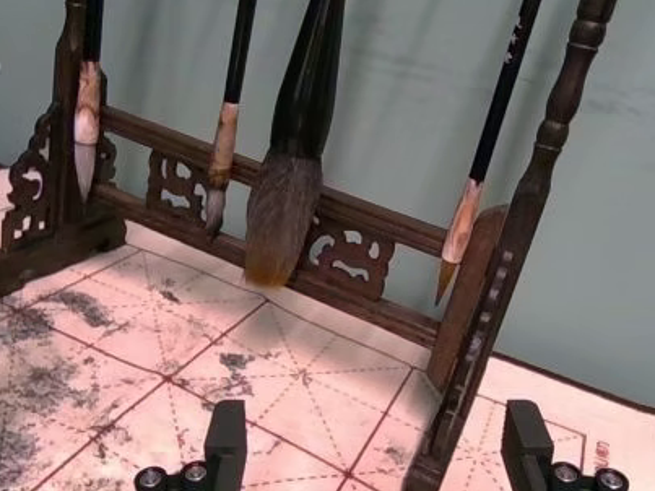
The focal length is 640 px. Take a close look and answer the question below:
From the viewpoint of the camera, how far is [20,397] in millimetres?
294

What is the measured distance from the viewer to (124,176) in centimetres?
45.8

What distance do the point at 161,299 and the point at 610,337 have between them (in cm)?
27.0

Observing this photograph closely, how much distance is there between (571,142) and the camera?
14.08 inches

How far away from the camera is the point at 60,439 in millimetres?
276

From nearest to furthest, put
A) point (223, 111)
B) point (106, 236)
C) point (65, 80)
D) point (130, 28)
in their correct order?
point (223, 111) < point (65, 80) < point (106, 236) < point (130, 28)

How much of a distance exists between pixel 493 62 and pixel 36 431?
0.297 m

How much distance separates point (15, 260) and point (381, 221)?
208mm

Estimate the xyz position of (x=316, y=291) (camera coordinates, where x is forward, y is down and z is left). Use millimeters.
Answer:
(320, 23, 5)

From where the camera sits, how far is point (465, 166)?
1.260 ft

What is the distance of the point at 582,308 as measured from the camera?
0.384 metres

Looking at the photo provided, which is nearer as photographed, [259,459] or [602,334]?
[259,459]

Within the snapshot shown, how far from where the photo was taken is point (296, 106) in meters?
0.270

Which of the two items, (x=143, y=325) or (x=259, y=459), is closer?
(x=259, y=459)

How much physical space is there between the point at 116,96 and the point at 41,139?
131 millimetres

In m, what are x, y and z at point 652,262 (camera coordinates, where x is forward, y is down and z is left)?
(0.362, 0.010, -0.187)

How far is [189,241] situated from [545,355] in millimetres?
230

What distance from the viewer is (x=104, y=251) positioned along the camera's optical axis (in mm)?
422

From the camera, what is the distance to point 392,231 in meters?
0.295

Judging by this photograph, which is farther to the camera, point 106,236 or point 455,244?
point 106,236

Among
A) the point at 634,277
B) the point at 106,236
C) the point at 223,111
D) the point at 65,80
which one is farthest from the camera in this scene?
the point at 106,236

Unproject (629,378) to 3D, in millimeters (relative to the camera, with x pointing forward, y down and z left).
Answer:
(387, 81, -185)

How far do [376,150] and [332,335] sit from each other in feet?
0.389
